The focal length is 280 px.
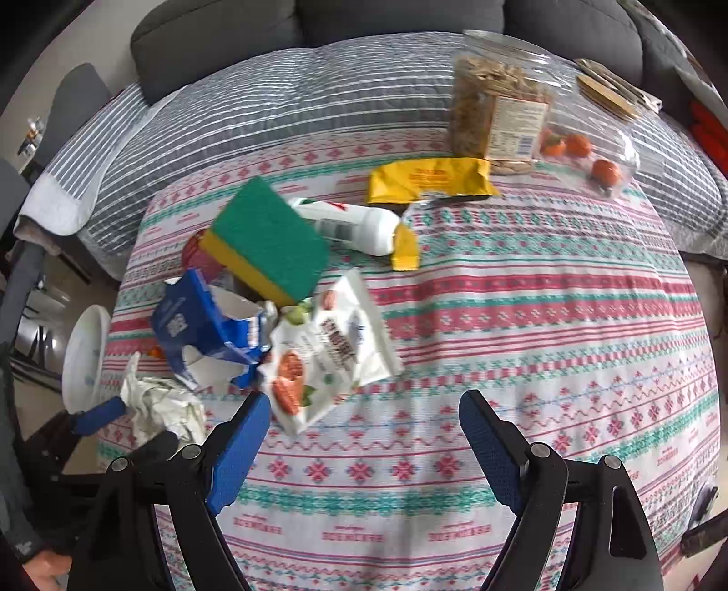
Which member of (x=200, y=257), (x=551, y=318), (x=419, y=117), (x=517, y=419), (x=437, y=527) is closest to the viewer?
(x=437, y=527)

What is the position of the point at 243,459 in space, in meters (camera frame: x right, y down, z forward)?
(-0.043, 0.049, 0.083)

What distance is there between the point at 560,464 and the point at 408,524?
12.5cm

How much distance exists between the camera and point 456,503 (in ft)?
0.465

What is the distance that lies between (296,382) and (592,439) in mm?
220

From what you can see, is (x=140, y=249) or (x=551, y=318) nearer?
(x=551, y=318)

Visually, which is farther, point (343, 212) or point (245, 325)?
point (343, 212)

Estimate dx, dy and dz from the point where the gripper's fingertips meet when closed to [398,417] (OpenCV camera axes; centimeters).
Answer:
(2.0, 2.7, 4.5)

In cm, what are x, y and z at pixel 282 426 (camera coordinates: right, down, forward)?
(-5.8, 7.5, 18.1)

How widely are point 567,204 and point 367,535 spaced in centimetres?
34.5

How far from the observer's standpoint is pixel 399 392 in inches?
7.09

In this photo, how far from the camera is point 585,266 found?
0.192m

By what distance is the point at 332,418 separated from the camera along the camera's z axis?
0.180m

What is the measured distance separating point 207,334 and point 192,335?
0.054ft

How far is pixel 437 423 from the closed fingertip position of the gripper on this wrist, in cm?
6.6

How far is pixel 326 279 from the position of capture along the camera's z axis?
0.717 ft

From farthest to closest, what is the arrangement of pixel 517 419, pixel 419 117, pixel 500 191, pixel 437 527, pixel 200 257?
pixel 419 117 > pixel 500 191 > pixel 200 257 > pixel 517 419 > pixel 437 527

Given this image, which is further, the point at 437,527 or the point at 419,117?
the point at 419,117

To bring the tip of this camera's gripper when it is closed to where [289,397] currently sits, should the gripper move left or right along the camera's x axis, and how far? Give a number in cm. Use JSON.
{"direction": "left", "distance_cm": 5.2}

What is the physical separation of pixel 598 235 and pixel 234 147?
45.5 cm

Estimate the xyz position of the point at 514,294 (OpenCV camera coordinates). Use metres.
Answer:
(0.113, -0.019, 0.191)

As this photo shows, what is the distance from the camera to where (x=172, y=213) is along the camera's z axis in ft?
0.948

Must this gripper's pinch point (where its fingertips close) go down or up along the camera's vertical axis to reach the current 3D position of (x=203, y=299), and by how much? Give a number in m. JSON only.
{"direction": "up", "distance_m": 0.047}

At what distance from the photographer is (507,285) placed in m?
0.195

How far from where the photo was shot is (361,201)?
0.815ft

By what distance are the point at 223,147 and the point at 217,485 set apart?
40.7 cm

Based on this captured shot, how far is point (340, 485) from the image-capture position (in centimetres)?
16.1
